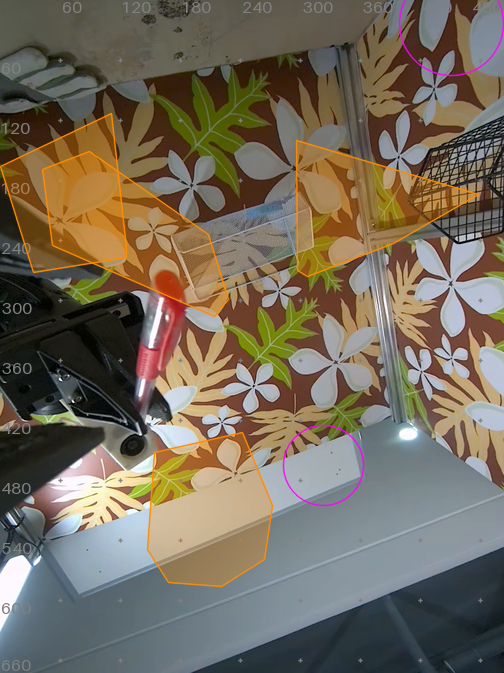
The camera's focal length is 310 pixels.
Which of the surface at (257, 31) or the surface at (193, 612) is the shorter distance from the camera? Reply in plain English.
The nearer one is the surface at (257, 31).

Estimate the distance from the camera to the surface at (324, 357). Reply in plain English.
Estimated at 33.6 inches.

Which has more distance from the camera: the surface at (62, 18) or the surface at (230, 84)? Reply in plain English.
I'd go with the surface at (230, 84).

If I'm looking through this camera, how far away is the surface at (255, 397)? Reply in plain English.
Somewhere near 32.6 inches.

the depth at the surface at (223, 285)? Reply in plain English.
Roughly 29.7 inches.

